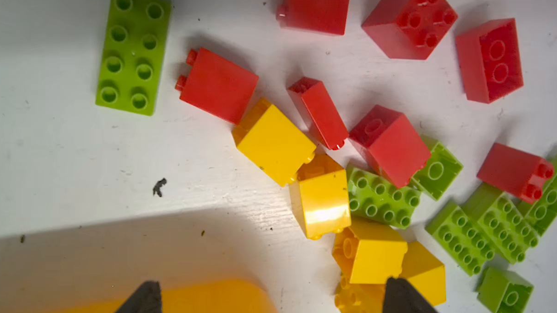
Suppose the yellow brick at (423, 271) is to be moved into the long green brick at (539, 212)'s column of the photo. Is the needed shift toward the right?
yes

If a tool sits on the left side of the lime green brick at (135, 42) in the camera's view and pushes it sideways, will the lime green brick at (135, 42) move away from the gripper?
no

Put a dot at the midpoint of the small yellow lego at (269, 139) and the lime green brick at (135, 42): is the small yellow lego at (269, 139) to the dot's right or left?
right

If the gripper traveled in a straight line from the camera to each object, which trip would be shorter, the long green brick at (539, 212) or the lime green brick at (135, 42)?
the lime green brick

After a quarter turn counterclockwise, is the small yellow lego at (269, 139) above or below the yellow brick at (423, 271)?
below

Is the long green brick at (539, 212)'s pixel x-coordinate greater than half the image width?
yes

